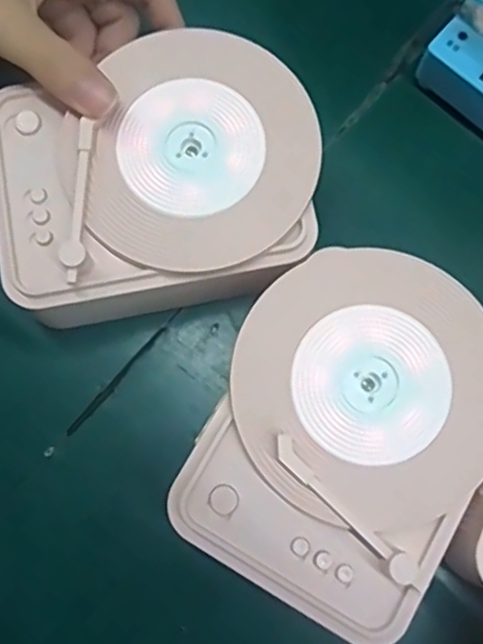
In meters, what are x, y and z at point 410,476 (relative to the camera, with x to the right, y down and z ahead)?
(0.067, 0.061, 0.262)

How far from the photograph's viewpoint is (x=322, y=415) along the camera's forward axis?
24.2cm

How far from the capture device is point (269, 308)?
24.6 centimetres

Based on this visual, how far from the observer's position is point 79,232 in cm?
24.7

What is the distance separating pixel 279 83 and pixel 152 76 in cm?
5.2

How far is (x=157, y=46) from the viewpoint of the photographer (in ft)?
0.878

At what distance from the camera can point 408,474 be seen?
0.860ft

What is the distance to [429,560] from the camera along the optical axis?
23.6 cm

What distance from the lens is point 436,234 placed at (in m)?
0.349

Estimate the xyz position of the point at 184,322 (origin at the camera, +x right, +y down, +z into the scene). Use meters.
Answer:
(-0.026, 0.000, 0.294)

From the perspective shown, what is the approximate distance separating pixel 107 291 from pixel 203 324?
0.054m

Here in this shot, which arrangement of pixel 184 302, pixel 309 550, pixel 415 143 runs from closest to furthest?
pixel 309 550 < pixel 184 302 < pixel 415 143

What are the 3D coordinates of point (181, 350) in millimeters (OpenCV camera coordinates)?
(-27, 13, 292)

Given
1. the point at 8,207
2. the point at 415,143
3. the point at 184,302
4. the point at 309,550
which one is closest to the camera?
the point at 309,550

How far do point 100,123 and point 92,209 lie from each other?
0.035 metres

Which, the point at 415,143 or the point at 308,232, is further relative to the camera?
the point at 415,143

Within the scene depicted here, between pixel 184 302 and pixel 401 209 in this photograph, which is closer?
pixel 184 302

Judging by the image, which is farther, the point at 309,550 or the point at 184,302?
the point at 184,302

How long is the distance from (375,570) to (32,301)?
0.161m

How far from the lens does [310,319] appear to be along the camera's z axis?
0.809 ft

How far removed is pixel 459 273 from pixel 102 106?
20.5 centimetres

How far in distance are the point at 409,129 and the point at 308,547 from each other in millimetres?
210

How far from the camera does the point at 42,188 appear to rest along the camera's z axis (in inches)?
10.28
